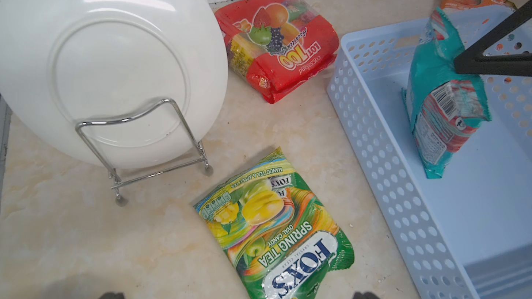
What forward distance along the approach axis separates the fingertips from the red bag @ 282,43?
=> 31.6 cm.
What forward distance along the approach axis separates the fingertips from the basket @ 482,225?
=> 17.2 cm.
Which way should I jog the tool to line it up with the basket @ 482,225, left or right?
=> Right.
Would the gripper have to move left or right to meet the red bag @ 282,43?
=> Right.
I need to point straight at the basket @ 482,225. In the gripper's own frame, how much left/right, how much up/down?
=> 31.1 cm to the right and 11.7 cm down.
